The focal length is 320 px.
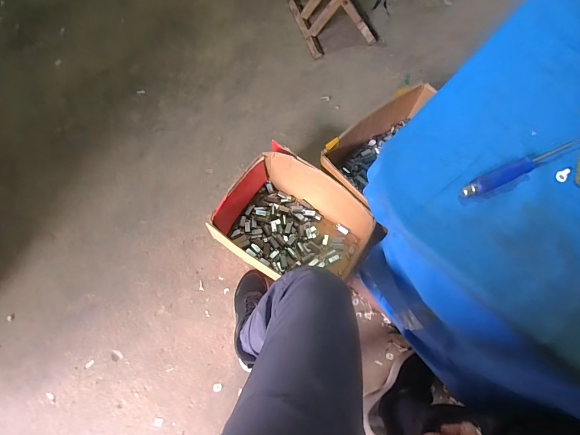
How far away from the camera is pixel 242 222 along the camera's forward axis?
39.53 inches

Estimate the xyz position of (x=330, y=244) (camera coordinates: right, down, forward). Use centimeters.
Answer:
(12.3, 8.3, 98.2)

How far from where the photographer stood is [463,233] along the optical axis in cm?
34.8

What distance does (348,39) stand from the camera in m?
1.335

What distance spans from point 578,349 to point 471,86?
0.322 metres

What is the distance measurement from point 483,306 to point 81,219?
110.4 centimetres

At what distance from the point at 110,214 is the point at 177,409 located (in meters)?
0.616

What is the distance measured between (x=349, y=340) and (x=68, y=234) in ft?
3.107

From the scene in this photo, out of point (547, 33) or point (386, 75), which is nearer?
point (547, 33)

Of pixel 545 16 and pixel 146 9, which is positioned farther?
pixel 146 9

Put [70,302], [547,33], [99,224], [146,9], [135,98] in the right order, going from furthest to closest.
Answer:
[146,9] → [135,98] → [99,224] → [70,302] → [547,33]

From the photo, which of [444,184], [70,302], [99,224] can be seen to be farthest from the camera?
[99,224]

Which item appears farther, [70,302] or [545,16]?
[70,302]

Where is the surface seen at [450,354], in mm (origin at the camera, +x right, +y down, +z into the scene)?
(296, 254, 600)

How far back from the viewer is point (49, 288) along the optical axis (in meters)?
0.940

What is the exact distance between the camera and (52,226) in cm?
100.6

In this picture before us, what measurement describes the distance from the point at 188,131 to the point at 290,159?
460 mm

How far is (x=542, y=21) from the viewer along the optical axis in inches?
18.71

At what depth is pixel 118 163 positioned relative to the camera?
3.595 feet

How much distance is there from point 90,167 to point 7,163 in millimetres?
265

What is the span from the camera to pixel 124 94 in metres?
1.193

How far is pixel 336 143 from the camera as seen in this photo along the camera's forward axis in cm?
90.6

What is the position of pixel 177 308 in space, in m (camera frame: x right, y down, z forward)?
(-0.326, 0.262, 0.936)
